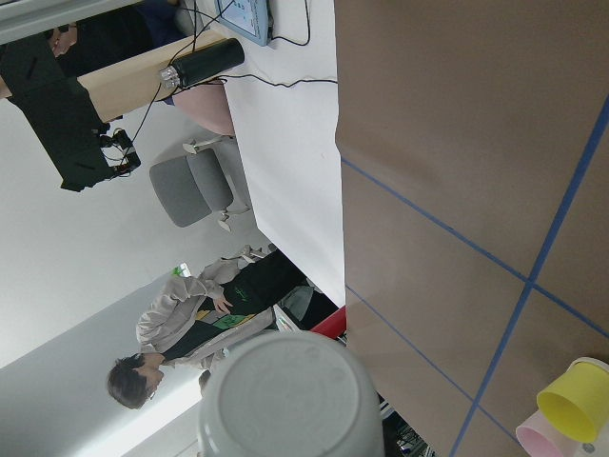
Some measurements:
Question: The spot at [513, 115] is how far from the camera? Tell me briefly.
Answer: About 503 millimetres from the camera.

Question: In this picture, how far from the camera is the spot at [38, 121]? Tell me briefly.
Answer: 1050 millimetres or so.

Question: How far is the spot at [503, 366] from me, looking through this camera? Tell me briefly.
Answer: 754 millimetres or so.

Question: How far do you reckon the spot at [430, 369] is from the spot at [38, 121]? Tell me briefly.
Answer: Estimated: 1083 millimetres.

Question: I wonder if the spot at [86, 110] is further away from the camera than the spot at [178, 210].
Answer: No.

